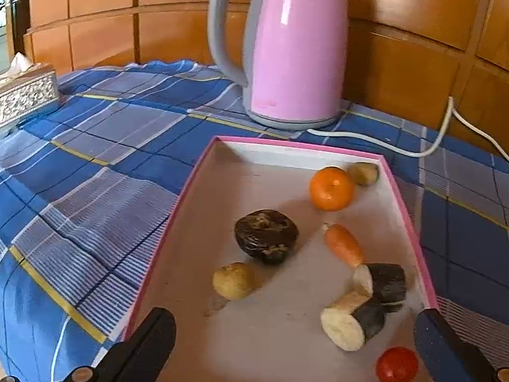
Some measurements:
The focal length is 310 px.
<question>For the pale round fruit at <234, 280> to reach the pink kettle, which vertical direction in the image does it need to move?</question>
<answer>up</answer>
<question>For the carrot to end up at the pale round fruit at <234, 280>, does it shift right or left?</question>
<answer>left</answer>
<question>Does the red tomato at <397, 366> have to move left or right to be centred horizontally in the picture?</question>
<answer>left</answer>
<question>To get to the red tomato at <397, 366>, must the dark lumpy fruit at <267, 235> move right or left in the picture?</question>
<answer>right</answer>
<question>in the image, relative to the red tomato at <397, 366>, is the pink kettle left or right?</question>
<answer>left</answer>
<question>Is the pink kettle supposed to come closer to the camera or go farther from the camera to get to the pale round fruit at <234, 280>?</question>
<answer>closer</answer>
